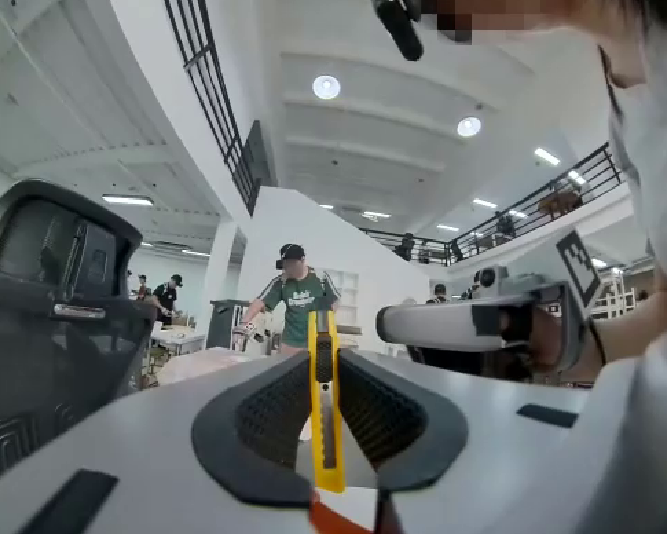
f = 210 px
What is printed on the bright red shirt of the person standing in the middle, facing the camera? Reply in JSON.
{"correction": "The shirt is green, not red.", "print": "white lettering"}
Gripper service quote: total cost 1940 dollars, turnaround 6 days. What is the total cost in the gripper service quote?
The total cost is 1940 dollars.
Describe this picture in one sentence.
A wide-angle view from a gripper holding a yellow tool shows a large white indoor hall with people at work, ceiling lights and a railed upper level.
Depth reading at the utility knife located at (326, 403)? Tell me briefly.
That's 0.3 ft.
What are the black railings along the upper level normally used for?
They keep people from falling off the edge.
